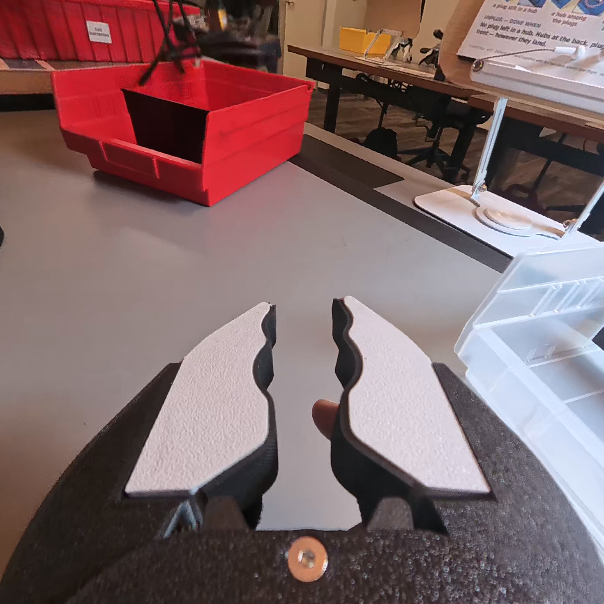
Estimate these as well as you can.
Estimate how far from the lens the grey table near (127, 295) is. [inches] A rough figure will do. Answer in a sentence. Looking through the camera, the grey table near (127, 295) is about 11 in away.
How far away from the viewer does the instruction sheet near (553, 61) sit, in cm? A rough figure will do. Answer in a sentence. The instruction sheet near (553, 61) has a depth from the camera of 35 cm.
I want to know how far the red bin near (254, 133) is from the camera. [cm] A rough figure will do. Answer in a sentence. From where the picture was taken, the red bin near (254, 133) is about 44 cm away.
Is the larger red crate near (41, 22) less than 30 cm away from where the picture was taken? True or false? false
